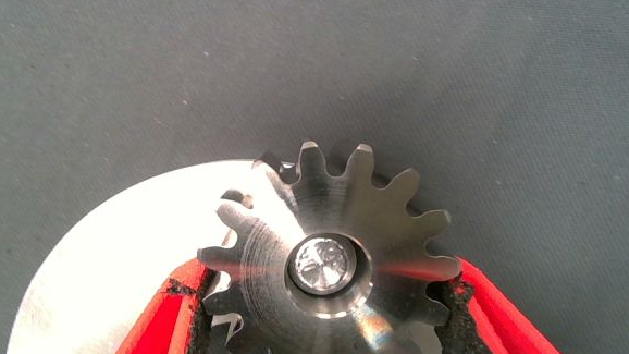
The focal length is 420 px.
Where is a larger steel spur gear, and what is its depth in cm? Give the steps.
Pixel: (328, 266)
Opposite edges: (264, 344), (408, 170)
Size in the image = √((408 − 264)² + (344 − 170)²) = 226 px
Real size ≈ 4.3 cm
Distance = focal length × real size ÷ size in the image = 420 × 4.3 ÷ 226 = 8.0 cm
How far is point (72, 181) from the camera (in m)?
0.109
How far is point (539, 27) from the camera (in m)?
0.115
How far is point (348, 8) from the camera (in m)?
0.113
